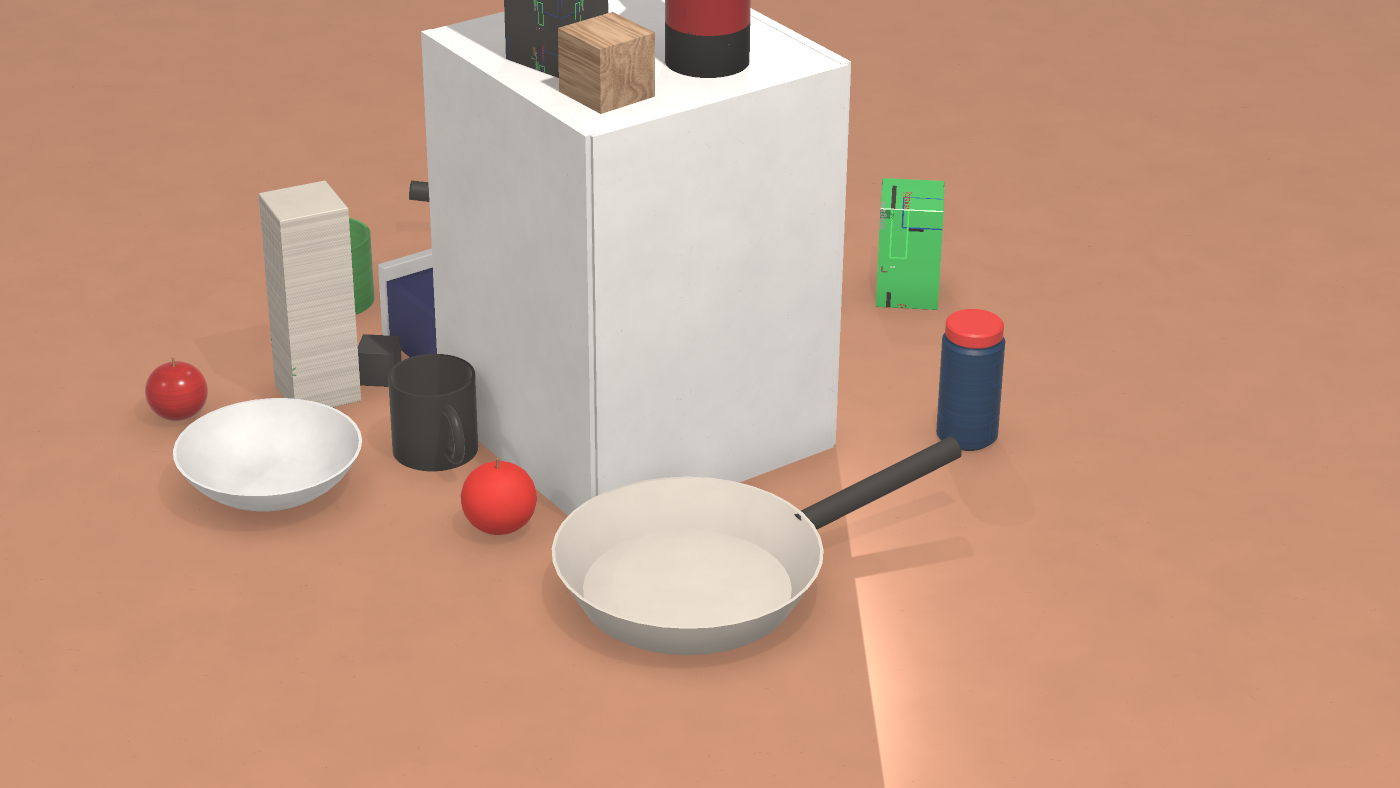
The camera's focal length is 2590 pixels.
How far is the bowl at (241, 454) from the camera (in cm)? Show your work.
True size ≈ 17.1 cm
Edge pixels: (173, 454), (357, 454)
Size in the image = 357 - 173 = 184 px
Depth = focal length * true size / size in the image = 2590 * 17.1 / 184 = 240.7 cm
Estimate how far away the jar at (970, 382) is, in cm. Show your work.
True size ≈ 13.9 cm
Edge pixels: (966, 450), (975, 309)
Size in the image = sqrt((975 - 966)^2 + (450 - 309)^2) = 141 px
Depth = focal length * true size / size in the image = 2590 * 13.9 / 141 = 255.3 cm
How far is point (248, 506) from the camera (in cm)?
237.4
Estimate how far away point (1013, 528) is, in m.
2.40
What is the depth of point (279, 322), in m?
2.54
